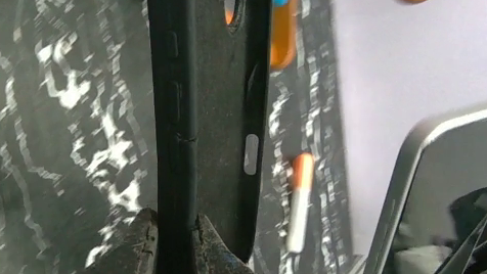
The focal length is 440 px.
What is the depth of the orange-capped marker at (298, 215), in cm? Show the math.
Real size: about 12.0 cm
Edges: (295, 253), (304, 153)
Size in the image = sqrt((304 - 295)^2 + (253 - 153)^2) = 100 px
Depth = focal length * real size / size in the image = 440 * 12.0 / 100 = 52.8 cm
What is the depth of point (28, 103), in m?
0.25
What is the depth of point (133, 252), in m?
0.10
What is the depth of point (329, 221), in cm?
64.4
